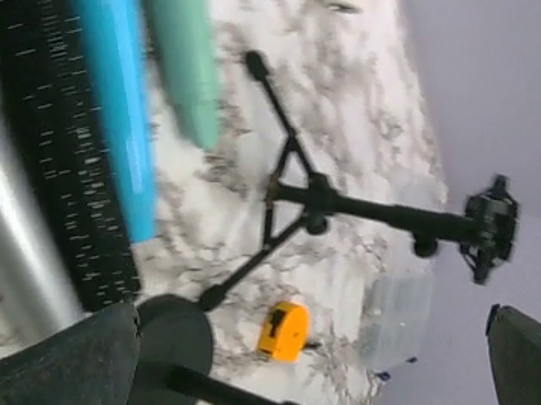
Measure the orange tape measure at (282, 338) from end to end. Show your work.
Actual span ≈ 5.4 cm
Opposite edges: (276, 358), (294, 304)
Apparent span = √((294 - 276)² + (358 - 304)²) = 57 px
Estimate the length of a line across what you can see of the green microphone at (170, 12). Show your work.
Actual span ≈ 3.5 cm
Opposite edges: (148, 16), (207, 7)
Apparent span = √((207 - 148)² + (16 - 7)²) = 60 px
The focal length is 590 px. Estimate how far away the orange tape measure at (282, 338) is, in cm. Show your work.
Depth = focal length × actual span / apparent span = 590 × 5.4 / 57 = 55.9 cm
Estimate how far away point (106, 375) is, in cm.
12.9
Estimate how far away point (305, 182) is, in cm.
51.7
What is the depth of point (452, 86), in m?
0.805
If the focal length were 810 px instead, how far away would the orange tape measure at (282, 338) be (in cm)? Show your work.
Depth = focal length × actual span / apparent span = 810 × 5.4 / 57 = 76.7 cm
